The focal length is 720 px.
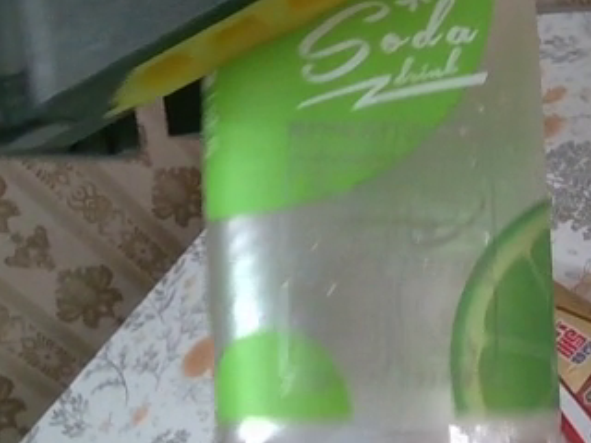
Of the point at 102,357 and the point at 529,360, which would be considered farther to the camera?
the point at 102,357

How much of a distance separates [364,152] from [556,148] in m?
0.451

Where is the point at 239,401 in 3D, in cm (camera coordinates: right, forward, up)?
(-0.8, 11.0, -2.7)

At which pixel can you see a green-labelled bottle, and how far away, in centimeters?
(373,240), 11.0 centimeters

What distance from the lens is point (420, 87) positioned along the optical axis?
0.368 feet

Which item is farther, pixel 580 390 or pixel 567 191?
pixel 567 191

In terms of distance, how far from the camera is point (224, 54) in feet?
0.361

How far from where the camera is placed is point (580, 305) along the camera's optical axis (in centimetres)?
34.1

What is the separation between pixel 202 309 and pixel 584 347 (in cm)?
40.5

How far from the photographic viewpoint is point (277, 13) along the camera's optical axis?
0.342 feet

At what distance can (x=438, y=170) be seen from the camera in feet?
0.365

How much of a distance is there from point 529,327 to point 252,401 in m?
0.045

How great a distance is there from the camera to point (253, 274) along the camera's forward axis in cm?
11.2

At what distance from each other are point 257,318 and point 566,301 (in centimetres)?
27.6

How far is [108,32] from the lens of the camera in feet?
0.326

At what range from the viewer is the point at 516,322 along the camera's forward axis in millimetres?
110

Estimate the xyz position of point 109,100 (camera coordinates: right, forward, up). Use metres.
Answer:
(-0.026, 0.109, 0.017)

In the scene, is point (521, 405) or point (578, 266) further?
point (578, 266)
